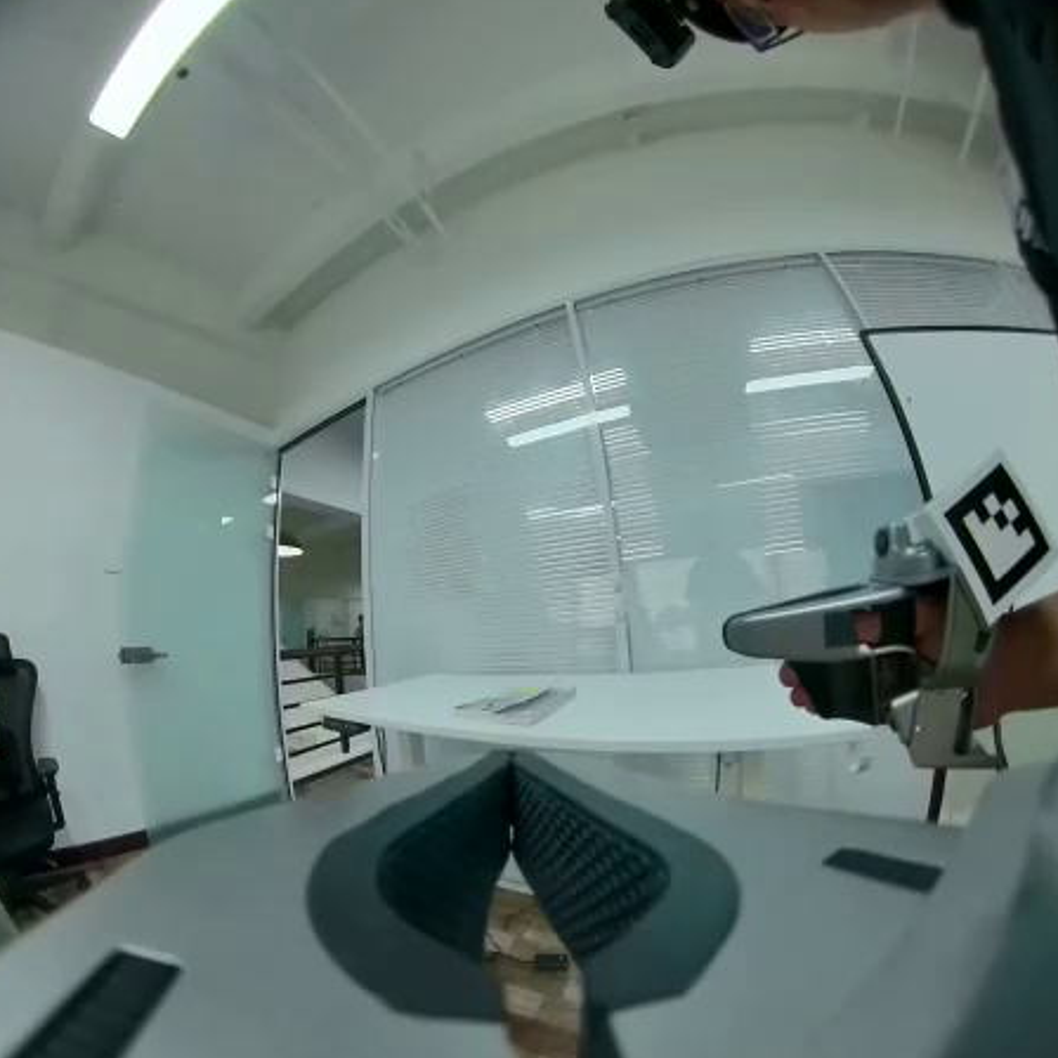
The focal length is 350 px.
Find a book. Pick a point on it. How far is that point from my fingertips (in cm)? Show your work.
Where the fingertips would meet: at (527, 738), depth ≈ 11.0 cm
Book: at (518, 707), depth ≈ 70.6 cm
Forward = object depth − fingertip depth = 70.6 − 11.0 = 59.6 cm
Right of the fingertips ≈ 2.4 cm
Down from the fingertips ≈ 22.0 cm
Straight-line distance = √(forward² + right² + down²) = √(59.6² + 2.4² + 22.0²) = 63.6 cm
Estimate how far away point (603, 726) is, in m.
0.60
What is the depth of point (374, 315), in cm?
177.1
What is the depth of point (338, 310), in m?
1.95
